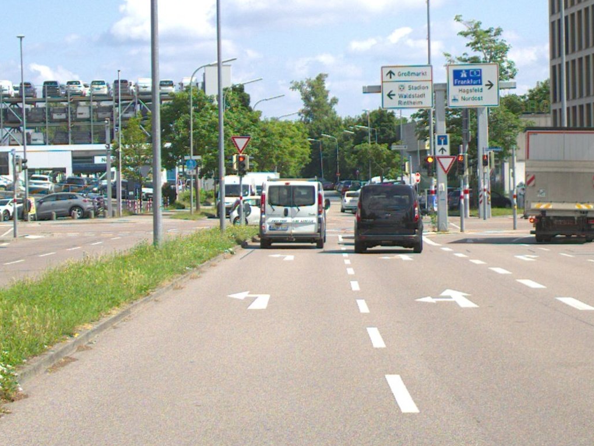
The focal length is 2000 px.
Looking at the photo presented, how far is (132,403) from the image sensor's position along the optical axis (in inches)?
575

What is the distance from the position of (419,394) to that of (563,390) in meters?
1.18

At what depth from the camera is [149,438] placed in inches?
496

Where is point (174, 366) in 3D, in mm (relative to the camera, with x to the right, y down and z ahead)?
(-1107, 1280, 17968)

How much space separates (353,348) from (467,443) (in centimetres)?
768

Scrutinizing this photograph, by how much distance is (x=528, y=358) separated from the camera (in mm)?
18711

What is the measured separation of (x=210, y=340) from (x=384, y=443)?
8.89 metres

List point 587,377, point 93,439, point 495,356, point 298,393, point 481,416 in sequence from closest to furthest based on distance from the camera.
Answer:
point 93,439 → point 481,416 → point 298,393 → point 587,377 → point 495,356

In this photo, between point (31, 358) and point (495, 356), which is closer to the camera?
point (31, 358)

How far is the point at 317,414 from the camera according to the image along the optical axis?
13.9m

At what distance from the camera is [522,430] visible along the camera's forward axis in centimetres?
1297

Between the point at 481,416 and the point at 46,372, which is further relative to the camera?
the point at 46,372

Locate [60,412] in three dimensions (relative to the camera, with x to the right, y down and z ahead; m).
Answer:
(-1.68, 1.33, 14.17)

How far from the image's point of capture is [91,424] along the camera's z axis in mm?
13314

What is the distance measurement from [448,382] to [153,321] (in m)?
8.52

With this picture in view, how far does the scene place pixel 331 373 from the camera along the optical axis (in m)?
17.1

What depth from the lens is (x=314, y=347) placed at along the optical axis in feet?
65.8

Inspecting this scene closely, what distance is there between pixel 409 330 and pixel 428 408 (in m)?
8.22

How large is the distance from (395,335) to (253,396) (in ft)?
21.8

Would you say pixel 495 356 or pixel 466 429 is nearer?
pixel 466 429

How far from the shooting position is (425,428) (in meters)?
13.1

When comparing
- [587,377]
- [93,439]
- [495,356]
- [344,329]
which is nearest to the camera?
[93,439]

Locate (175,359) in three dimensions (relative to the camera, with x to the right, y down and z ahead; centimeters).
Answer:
(-113, 127, 1867)
